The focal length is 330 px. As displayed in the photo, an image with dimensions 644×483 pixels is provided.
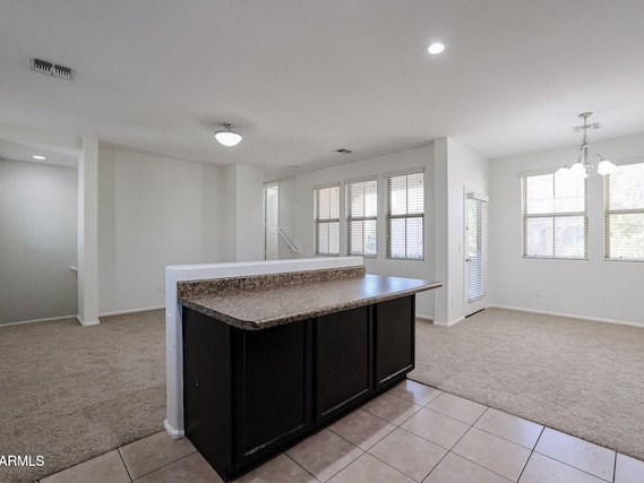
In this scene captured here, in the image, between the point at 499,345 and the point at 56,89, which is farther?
the point at 499,345

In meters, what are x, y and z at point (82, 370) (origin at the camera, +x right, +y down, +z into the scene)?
(-2.22, 1.20, 3.06)

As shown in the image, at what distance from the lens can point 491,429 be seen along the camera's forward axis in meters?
2.13

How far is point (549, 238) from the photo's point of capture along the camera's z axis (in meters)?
5.19

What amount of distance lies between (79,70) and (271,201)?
17.7 feet

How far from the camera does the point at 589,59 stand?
2532mm

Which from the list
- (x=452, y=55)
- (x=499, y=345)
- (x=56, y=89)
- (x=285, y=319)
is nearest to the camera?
(x=285, y=319)

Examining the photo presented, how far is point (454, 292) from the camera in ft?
15.4

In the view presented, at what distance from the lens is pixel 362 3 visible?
1950mm

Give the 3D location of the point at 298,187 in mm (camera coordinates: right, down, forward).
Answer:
(-517, -1192, 7193)

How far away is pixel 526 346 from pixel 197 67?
436 cm

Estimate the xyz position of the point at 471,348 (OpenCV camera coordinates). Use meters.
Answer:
(1.66, 1.20, 3.63)

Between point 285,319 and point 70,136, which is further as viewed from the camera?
point 70,136

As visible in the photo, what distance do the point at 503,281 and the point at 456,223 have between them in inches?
69.1

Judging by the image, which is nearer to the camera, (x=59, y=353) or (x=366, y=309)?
(x=366, y=309)

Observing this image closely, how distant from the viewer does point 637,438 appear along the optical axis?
6.58ft

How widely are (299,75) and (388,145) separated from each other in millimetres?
2479

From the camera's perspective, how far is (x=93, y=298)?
462cm

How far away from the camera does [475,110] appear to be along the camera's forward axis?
3.58 metres

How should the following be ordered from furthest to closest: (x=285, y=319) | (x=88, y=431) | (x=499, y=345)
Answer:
1. (x=499, y=345)
2. (x=88, y=431)
3. (x=285, y=319)

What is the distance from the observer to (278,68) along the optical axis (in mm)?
2711

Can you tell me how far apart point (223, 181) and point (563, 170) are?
5518mm

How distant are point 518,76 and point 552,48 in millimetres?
430
